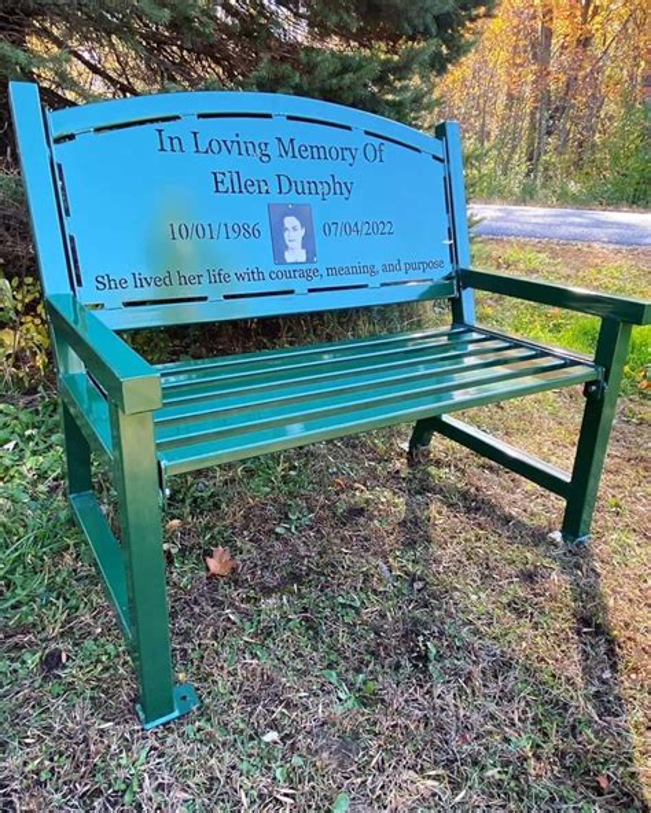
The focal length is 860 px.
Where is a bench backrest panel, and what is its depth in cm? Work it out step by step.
Location: (243, 208)
Endpoints: (58, 199), (449, 216)
Apparent size = √((449 - 58)² + (216 - 199)²) = 391 px
True size ≈ 101.4 cm
Distance from the camera = focal length × true size / apparent size = 860 × 101.4 / 391 = 223.0 cm
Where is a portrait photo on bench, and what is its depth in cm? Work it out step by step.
Location: (291, 232)
Endpoints: (287, 203), (297, 261)
Apparent size = √((297 - 287)² + (261 - 203)²) = 59 px
True size ≈ 15.8 cm
Distance from the camera = focal length × true size / apparent size = 860 × 15.8 / 59 = 230.3 cm
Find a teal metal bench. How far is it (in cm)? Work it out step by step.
Location: (247, 260)
Endpoints: (44, 276), (621, 359)
Apparent size = √((621 - 44)² + (359 - 276)²) = 583 px
True size ≈ 144.4 cm
Distance from the camera = focal length × true size / apparent size = 860 × 144.4 / 583 = 213.0 cm
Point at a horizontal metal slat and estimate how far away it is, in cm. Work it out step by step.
Location: (352, 403)
Endpoints: (157, 441), (563, 361)
Apparent size = √((563 - 157)² + (441 - 361)²) = 414 px
True size ≈ 88.7 cm
Distance from the camera = focal length × true size / apparent size = 860 × 88.7 / 414 = 184.3 cm
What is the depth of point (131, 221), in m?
2.072
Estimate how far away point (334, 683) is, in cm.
188.3
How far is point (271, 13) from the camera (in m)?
2.710
